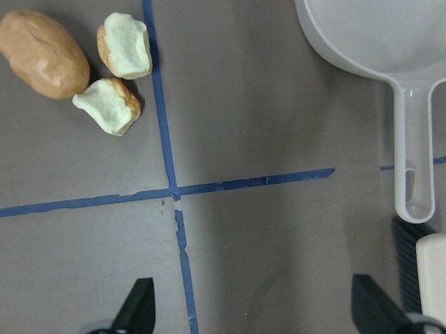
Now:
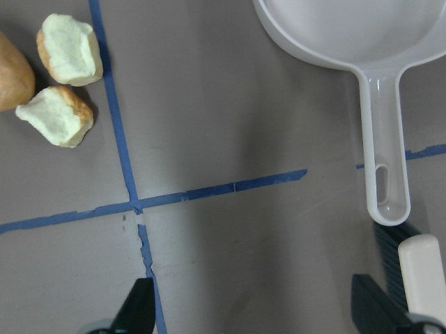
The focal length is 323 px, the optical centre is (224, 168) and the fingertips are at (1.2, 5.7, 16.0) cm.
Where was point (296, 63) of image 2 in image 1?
[331, 69]
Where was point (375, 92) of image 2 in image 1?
[408, 102]
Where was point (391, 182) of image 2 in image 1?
[417, 184]
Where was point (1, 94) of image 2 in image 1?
[64, 83]
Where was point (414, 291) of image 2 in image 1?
[428, 286]
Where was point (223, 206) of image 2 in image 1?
[255, 197]
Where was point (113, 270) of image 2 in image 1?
[150, 250]
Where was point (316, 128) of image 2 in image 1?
[345, 130]
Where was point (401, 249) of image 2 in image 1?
[418, 245]
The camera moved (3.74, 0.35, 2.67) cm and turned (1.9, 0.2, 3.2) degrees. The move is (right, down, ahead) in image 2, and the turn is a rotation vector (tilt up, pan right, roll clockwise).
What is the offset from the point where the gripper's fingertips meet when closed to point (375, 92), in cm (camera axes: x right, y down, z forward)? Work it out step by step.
Same point in image 1: (408, 102)
Lens distortion: small
Corrected for the turn = (408, 102) rotated by (-1.9, -0.2, -3.2) degrees = (402, 103)
Shift in x = 402 - 375 = 27 px
Pixels from centre = 402 - 224 = 178 px
Depth = (focal length * move right - pixels from centre * move ahead) / shift = (323 * 3.74 - 178 * 2.67) / 27 = (1208.02 - 475.26) / 27 = 732.76 / 27 = 27.1 cm
Right of the camera = (x - centre x) * depth / focal length = (375 - 224) * 27.1 / 323 = 12.7 cm
Down from the camera = (y - centre y) * depth / focal length = (92 - 168) * 27.1 / 323 = -6.4 cm
From the fingertips = (right, down, depth) - fingertips = (12.7, -6.4, 27.1) - (1.2, 5.7, 16.0) = (11.5, -12.1, 11.1) cm
Between the fingers? no
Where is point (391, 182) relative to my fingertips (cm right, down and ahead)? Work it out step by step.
Same point in image 1: (417, 184)
Lens distortion: small
Corrected for the turn = (417, 184) rotated by (-1.9, -0.2, -3.2) degrees = (417, 184)
Shift in x = 417 - 391 = 26 px
Pixels from centre = 417 - 224 = 193 px
Depth = (focal length * move right - pixels from centre * move ahead) / shift = (323 * 3.74 - 193 * 2.67) / 26 = (1208.02 - 515.31) / 26 = 692.71 / 26 = 26.6 cm
Right of the camera = (x - centre x) * depth / focal length = (391 - 224) * 26.6 / 323 = 13.8 cm
Down from the camera = (y - centre y) * depth / focal length = (182 - 168) * 26.6 / 323 = 1.2 cm
From the fingertips = (right, down, depth) - fingertips = (13.8, 1.2, 26.6) - (1.2, 5.7, 16.0) = (12.6, -4.5, 10.6) cm
Between the fingers? no
